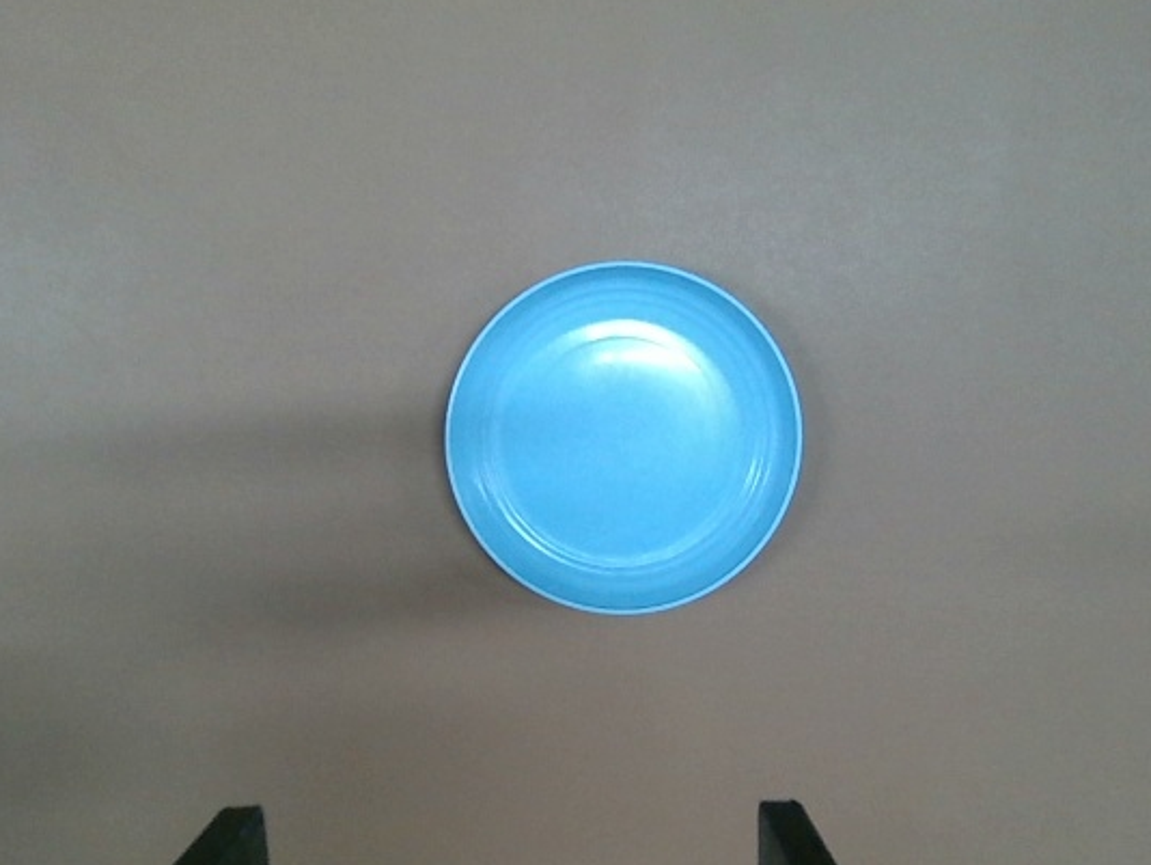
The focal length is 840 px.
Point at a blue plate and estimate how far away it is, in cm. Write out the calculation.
Position in the image: (623, 432)
Opposite edges: (447, 437), (800, 437)
Apparent size = 800 - 447 = 353 px
True size ≈ 19.6 cm
Depth = focal length · true size / apparent size = 840 · 19.6 / 353 = 46.6 cm
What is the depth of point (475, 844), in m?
0.55
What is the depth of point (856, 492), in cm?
48.8
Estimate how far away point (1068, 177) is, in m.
0.45
